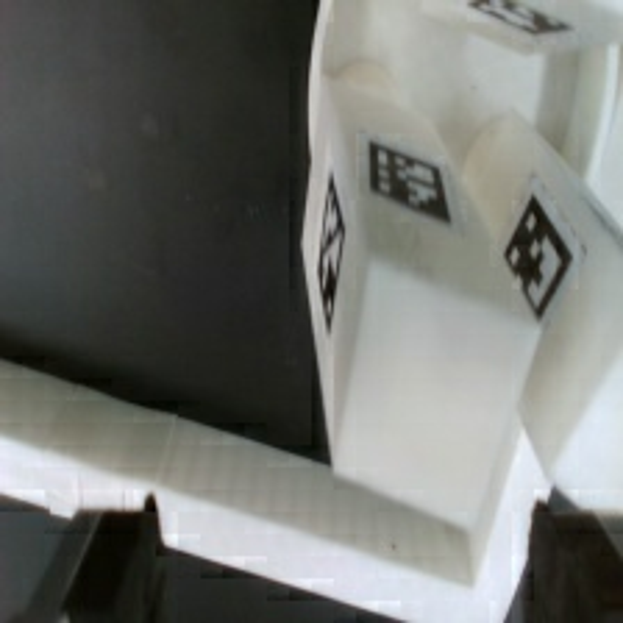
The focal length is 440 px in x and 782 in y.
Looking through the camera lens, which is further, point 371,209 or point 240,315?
point 240,315

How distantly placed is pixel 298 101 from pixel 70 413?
0.457ft

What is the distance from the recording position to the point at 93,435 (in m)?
0.210

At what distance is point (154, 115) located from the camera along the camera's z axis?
0.186 m

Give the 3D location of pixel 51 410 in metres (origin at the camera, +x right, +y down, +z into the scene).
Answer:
(-0.127, 0.028, 0.212)

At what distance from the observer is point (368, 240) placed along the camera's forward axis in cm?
9.2

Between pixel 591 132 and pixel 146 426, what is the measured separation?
8.06 inches

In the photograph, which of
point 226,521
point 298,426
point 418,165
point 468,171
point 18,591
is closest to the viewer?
point 418,165

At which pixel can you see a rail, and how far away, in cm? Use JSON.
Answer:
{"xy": [196, 460], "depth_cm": 21.5}

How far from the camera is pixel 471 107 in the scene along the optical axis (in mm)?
173

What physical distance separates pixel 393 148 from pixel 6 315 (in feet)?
0.652

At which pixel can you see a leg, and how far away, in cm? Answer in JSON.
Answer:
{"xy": [418, 307], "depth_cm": 9.0}

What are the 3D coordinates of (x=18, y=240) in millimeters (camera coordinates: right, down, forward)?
(-139, -17, 205)

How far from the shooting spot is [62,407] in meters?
0.215

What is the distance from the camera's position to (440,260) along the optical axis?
9.5 cm

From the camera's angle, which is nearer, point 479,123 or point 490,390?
point 490,390

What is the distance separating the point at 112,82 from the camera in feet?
0.599

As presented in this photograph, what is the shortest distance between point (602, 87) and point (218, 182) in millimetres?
149

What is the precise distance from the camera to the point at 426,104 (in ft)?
0.572
